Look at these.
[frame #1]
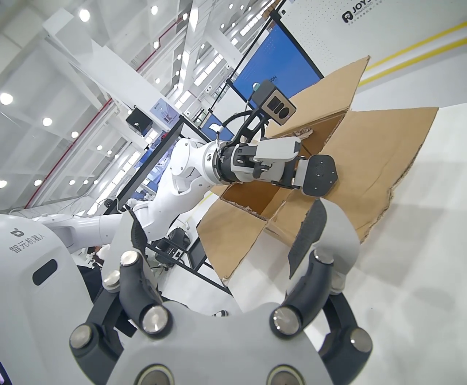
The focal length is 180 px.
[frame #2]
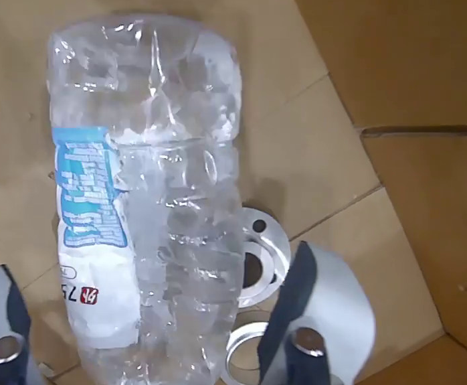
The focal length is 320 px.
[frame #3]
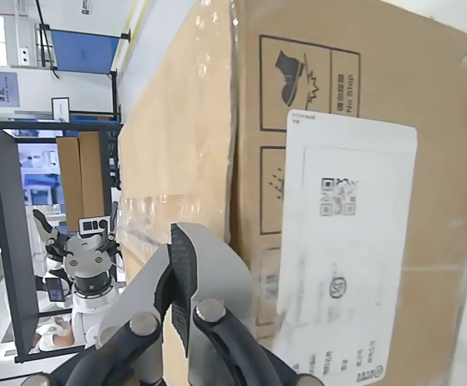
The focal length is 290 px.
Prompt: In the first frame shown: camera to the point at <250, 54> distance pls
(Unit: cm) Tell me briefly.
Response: That's 229.1 centimetres.

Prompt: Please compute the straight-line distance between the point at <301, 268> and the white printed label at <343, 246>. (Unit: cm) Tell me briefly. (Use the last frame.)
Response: That's roughly 2.3 centimetres.

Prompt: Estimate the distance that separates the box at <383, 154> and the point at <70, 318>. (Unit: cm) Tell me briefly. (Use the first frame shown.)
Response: Around 55.9 centimetres, point to point.

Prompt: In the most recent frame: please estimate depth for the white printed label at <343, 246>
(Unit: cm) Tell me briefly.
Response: Roughly 13.3 centimetres from the viewpoint.

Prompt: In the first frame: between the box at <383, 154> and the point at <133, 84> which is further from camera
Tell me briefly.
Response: The point at <133, 84> lies farther out.

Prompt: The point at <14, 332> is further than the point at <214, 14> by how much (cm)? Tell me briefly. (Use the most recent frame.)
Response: Around 62.5 centimetres, I think.

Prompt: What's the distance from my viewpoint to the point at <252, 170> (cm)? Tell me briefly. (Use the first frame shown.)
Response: The camera is 21.6 centimetres from the point at <252, 170>.

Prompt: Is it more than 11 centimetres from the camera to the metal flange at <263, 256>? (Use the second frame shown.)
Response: yes

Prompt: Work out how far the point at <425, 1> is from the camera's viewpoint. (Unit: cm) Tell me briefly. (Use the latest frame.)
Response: I'd estimate 20.4 centimetres.

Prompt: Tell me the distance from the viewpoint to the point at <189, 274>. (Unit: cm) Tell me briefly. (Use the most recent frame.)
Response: 9.6 centimetres or so.

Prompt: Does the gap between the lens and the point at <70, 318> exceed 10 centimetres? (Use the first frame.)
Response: yes

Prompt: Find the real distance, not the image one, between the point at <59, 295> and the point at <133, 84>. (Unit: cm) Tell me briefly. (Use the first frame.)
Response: Straight line: 428.5 centimetres.

